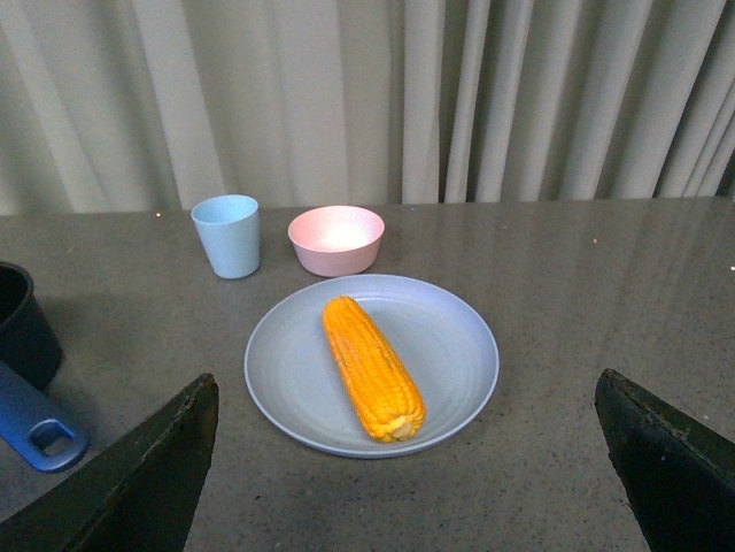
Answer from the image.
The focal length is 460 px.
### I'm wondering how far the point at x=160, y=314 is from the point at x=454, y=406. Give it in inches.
13.1 inches

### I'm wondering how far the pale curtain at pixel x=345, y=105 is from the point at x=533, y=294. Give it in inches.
14.3 inches

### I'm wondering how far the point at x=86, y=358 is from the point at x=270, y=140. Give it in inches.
15.9 inches

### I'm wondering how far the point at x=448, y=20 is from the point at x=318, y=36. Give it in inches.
6.7 inches

